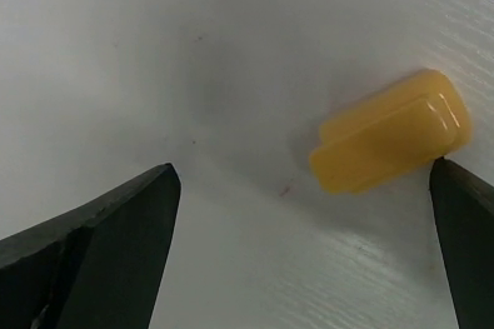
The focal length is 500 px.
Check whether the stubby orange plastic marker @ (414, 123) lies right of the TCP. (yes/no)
Yes.
